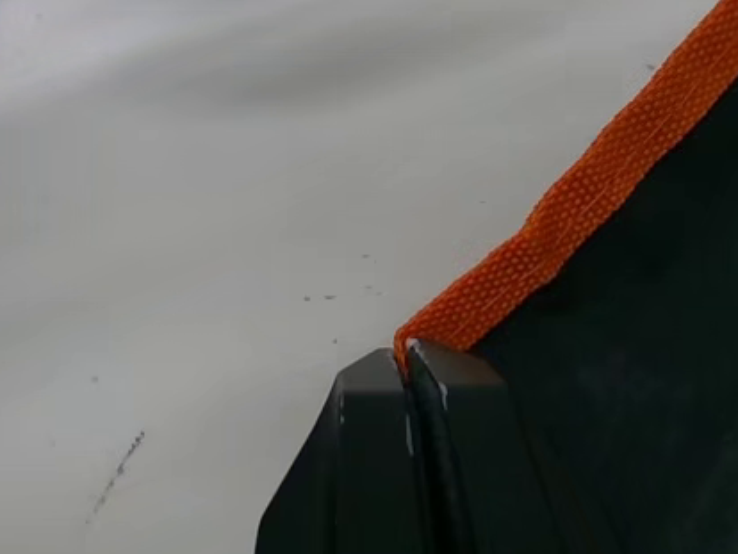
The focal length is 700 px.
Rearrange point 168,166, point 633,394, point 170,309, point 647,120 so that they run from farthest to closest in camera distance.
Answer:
point 168,166 > point 170,309 > point 647,120 > point 633,394

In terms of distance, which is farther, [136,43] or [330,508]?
[136,43]

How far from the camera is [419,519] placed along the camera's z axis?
0.195 ft

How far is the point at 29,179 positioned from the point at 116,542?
0.388 ft

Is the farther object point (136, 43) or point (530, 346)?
point (136, 43)

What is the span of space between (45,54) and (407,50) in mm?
128

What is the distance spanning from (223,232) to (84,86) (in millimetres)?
91

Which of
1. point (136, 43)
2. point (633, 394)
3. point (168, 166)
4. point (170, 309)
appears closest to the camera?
point (633, 394)

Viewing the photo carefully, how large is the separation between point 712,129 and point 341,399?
0.260 ft

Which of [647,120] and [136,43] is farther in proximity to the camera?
[136,43]

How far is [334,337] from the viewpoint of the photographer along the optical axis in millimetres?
133

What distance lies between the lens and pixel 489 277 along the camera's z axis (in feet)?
0.35

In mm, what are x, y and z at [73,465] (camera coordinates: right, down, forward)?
(-58, 37, 133)

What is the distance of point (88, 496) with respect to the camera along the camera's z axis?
5.03 inches

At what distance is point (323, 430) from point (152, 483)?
0.223 feet

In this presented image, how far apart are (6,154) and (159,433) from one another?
11.9cm

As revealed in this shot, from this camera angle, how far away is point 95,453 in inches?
5.24

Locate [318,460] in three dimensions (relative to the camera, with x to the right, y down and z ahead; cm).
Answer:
(-0.5, 1.8, 6.8)

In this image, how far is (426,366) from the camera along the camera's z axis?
81 millimetres

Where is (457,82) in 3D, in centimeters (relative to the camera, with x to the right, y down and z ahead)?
(2.2, -4.8, 17.8)

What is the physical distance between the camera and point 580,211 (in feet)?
0.36

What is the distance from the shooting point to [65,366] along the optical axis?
149 millimetres

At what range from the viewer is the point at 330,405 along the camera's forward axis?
0.08m
